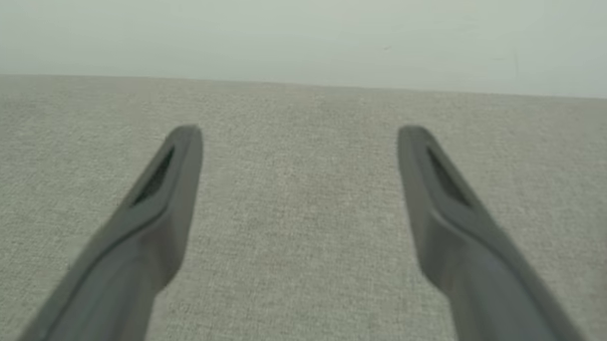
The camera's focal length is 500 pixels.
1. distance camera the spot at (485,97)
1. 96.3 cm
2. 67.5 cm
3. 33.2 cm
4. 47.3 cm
4. 47.3 cm
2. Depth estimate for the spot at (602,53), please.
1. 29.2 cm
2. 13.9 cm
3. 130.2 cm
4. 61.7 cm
4. 61.7 cm
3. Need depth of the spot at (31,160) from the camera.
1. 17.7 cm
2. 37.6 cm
2. 37.6 cm
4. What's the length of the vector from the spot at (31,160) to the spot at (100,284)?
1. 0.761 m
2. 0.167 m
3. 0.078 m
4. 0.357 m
4. 0.357 m
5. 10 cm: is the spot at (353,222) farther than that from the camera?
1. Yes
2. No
1. Yes
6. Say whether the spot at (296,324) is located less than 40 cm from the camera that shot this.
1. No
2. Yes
2. Yes
